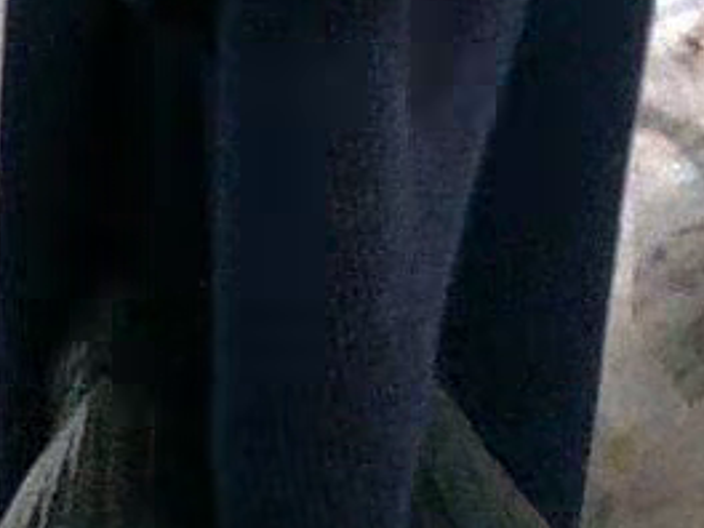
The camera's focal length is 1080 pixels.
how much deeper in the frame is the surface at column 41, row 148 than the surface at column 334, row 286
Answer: about 3.7 cm
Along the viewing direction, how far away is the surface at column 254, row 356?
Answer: about 5.9 cm
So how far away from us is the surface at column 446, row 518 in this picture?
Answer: about 6.5 cm
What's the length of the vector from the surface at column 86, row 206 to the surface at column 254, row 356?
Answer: about 4.4 cm
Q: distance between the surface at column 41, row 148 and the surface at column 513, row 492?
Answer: about 5.3 cm
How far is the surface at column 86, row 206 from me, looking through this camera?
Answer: about 9.7 cm
